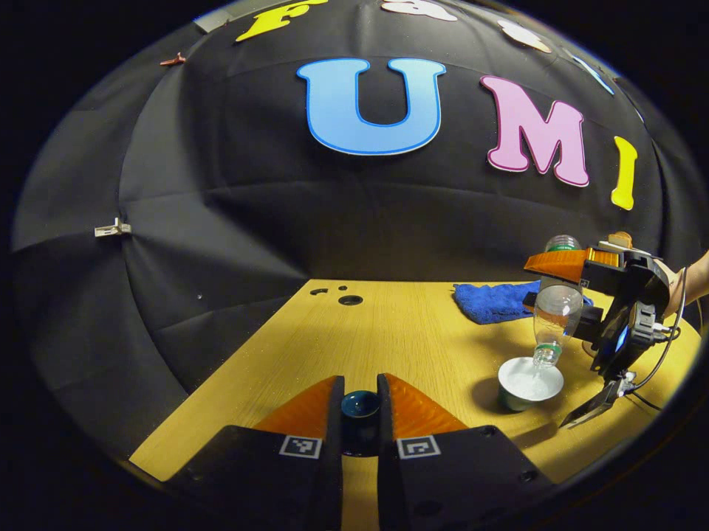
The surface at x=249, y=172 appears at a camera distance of 49.6 cm.
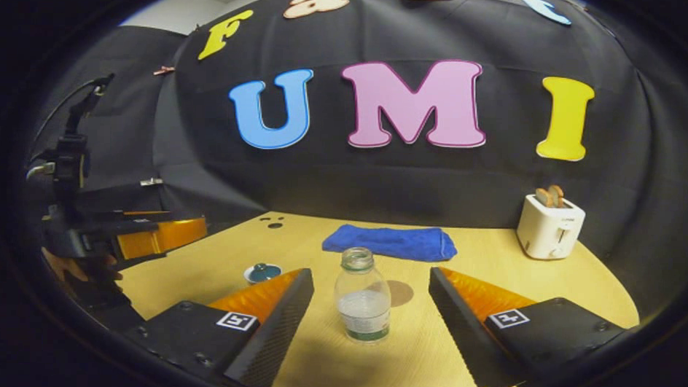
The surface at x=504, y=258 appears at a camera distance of 47.9 cm.
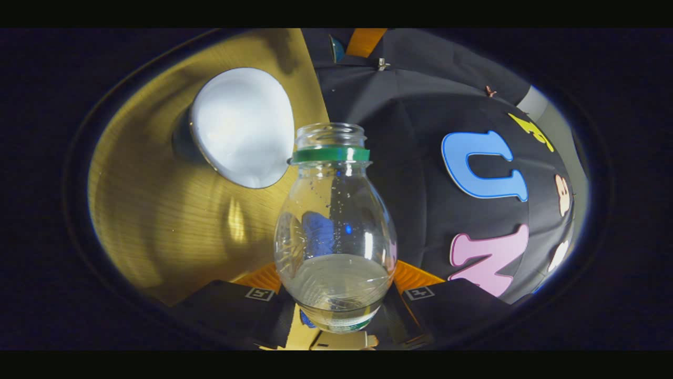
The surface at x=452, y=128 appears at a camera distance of 35.2 cm.
